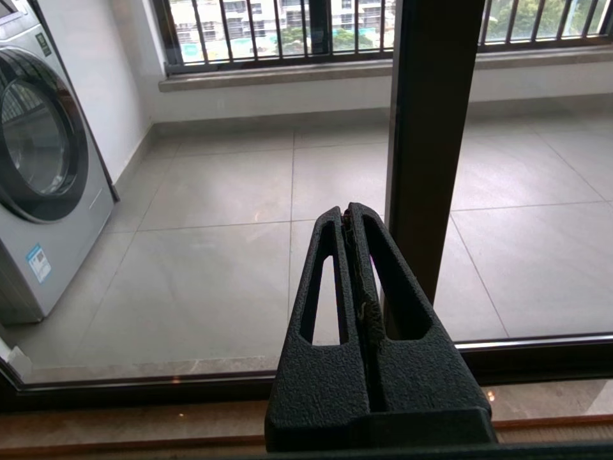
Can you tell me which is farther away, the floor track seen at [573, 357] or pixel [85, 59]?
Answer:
Pixel [85, 59].
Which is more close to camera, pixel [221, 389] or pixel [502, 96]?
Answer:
Pixel [221, 389].
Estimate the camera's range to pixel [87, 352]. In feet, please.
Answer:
Approx. 4.1 feet.
